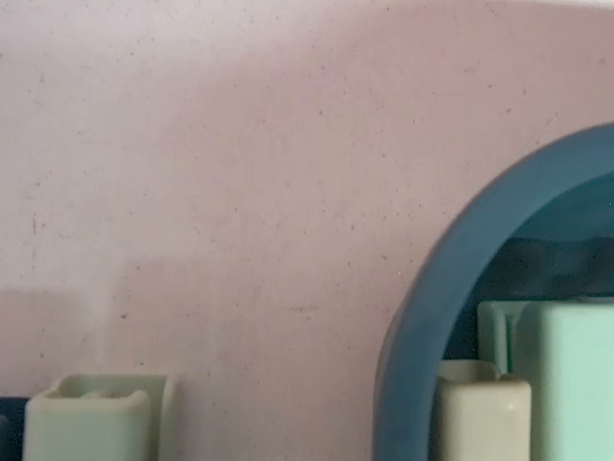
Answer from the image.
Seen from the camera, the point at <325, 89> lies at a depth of 16 centimetres.
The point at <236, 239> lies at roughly 15 centimetres from the camera.
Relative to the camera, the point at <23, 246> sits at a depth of 14 centimetres.
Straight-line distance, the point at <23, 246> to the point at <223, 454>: 7 centimetres.
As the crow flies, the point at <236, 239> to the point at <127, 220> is 3 centimetres.
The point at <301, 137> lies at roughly 15 centimetres from the camera.
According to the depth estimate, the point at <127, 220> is 15 centimetres from the camera.
